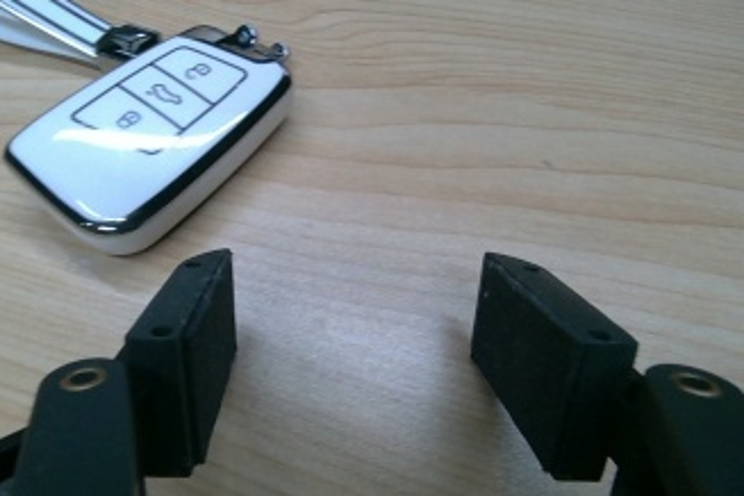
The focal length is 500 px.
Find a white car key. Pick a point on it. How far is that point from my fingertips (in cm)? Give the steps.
Where the fingertips would meet: pixel (354, 301), depth ≈ 11.2 cm
White car key: pixel (130, 153), depth ≈ 11.2 cm
Forward = object depth − fingertip depth = 11.2 − 11.2 = 0.0 cm
Right of the fingertips ≈ -5.1 cm
Down from the fingertips ≈ -3.3 cm
Straight-line distance = √(forward² + right² + down²) = √(0.0² + (-5.1)² + (-3.3)²) = 6.1 cm
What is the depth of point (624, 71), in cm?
15.5
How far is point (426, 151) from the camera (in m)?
0.14
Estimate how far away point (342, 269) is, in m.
0.12
